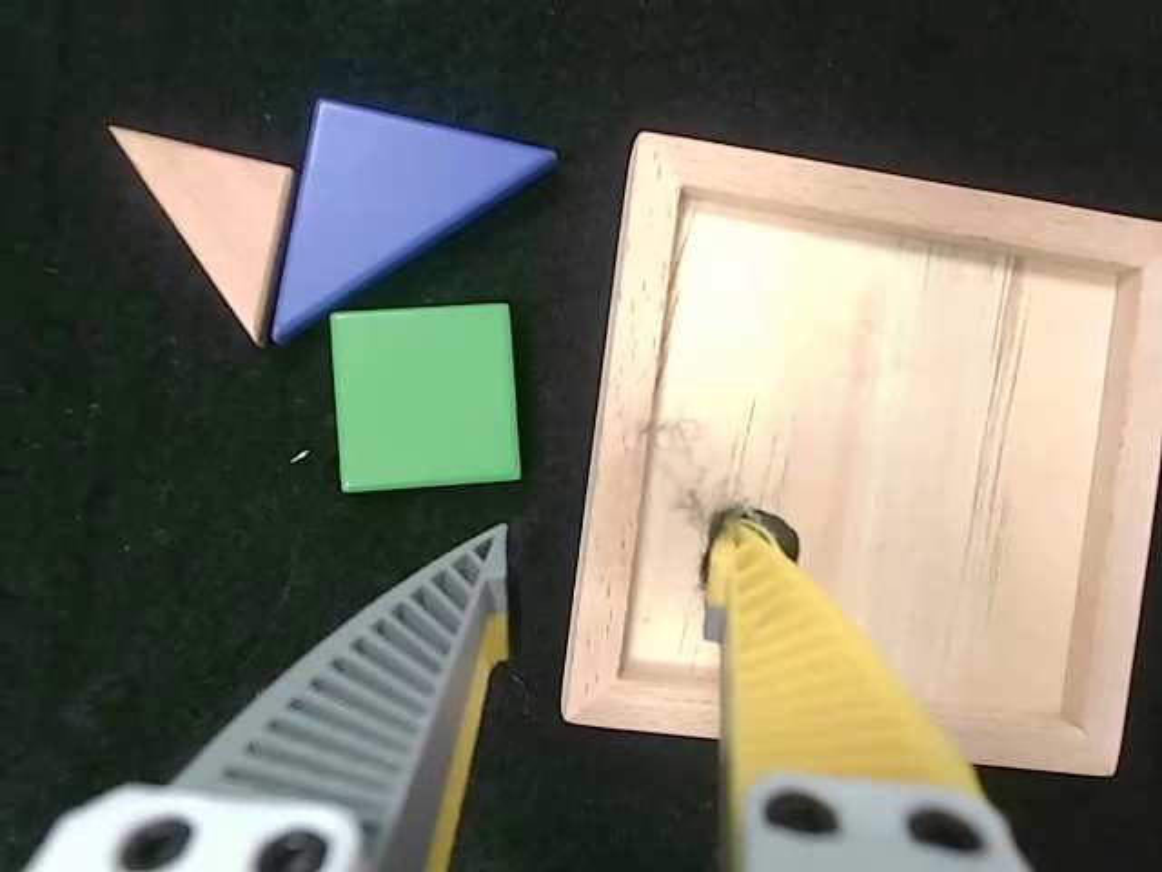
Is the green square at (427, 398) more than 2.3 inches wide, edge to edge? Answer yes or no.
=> no
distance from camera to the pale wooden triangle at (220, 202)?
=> 6.4 inches
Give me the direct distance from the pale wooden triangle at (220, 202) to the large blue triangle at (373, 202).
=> 1.2 inches
